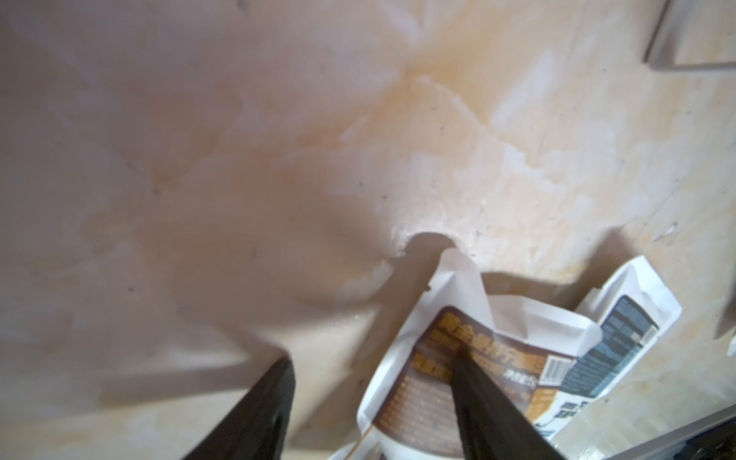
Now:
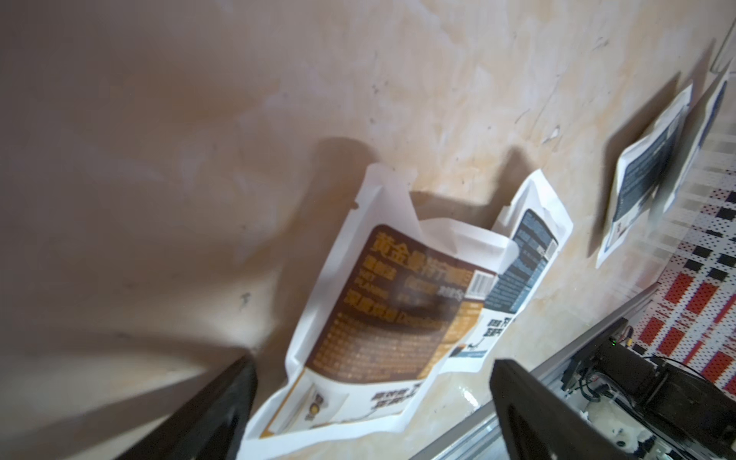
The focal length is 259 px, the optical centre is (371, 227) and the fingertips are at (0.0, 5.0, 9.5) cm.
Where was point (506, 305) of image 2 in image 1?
[586, 389]
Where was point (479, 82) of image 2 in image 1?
[579, 206]
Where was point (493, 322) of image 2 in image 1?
[567, 405]
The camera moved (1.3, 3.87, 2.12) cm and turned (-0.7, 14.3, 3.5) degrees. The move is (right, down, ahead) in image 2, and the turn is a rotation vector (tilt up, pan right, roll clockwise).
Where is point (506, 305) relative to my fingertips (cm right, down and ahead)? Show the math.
In image 1: (586, 389)
Lens distortion: small, but non-square pixels can throw off triangulation
Depth ≈ 15.6 cm
Right of the camera ≈ 8.1 cm
Down from the camera ≈ 4.4 cm
From the fingertips = (right, down, depth) - fingertips = (8.1, 4.4, 15.6) - (0.0, 5.0, 9.5) = (8.1, -0.6, 6.1) cm
Would the fingertips close on that exact spot? no
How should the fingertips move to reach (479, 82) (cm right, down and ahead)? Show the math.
In image 1: (579, 206)
Lens distortion: small
With the camera's turn undone = (579, 206) rotated by (0.7, -14.3, -3.5) degrees = (488, 197)
Shift in y = 197 - 82 = 115 px
Pixels from centre = 197 - 227 = -30 px
Depth = (focal length · move down - pixels from centre · move ahead) / shift = (259 · 3.87 - (-30) · 2.12) / 115 = (1002.33 - (-63.6)) / 115 = 1065.93 / 115 = 9.3 cm
Right of the camera ≈ 3.8 cm
Down from the camera ≈ -4.8 cm
From the fingertips = (right, down, depth) - fingertips = (3.8, -4.8, 9.3) - (0.0, 5.0, 9.5) = (3.8, -9.8, -0.2) cm
Would the fingertips close on that exact spot? no
